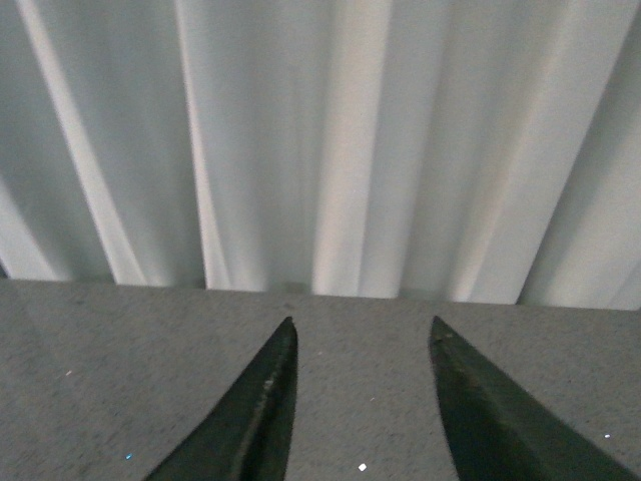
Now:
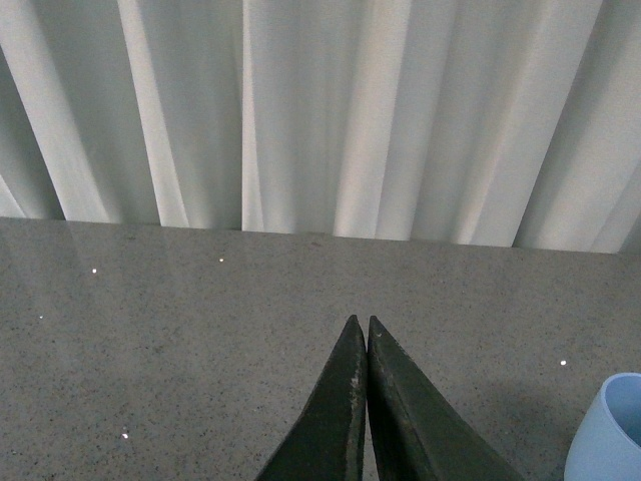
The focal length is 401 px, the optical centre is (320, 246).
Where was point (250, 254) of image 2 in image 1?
[213, 321]
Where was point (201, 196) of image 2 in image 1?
[158, 253]
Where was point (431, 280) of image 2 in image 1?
[421, 355]
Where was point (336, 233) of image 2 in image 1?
[313, 292]
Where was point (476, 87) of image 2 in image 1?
[471, 131]
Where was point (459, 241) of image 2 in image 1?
[455, 298]
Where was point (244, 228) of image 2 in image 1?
[209, 287]
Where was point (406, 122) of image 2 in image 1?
[388, 173]
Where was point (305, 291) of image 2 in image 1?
hidden
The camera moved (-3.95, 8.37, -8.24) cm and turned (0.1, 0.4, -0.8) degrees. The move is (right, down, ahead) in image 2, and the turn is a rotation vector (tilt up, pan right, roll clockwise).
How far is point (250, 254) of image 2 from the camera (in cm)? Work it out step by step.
Match in image 1: (213, 321)
Lens distortion: small
Without the rotation = (213, 321) rotated by (-0.1, -0.4, 0.8) degrees = (209, 320)
Shift in y = 320 − 254 = 66 px
Pixels from centre = 320 − 246 = 74 px
Depth = (focal length × move down − pixels from centre × move ahead) / shift = (401 × 8.37 − 74 × (-8.24)) / 66 = (3356.37 − (-609.76)) / 66 = 3966.13 / 66 = 60.1 cm
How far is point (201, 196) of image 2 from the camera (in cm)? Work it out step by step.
Match in image 1: (158, 253)
Lens distortion: small
Without the rotation = (158, 253) rotated by (-0.1, -0.4, 0.8) degrees = (155, 251)
Shift in y = 251 − 196 = 55 px
Pixels from centre = 251 − 246 = 5 px
Depth = (focal length × move down − pixels from centre × move ahead) / shift = (401 × 8.37 − 5 × (-8.24)) / 55 = (3356.37 − (-41.2)) / 55 = 3397.57 / 55 = 61.8 cm
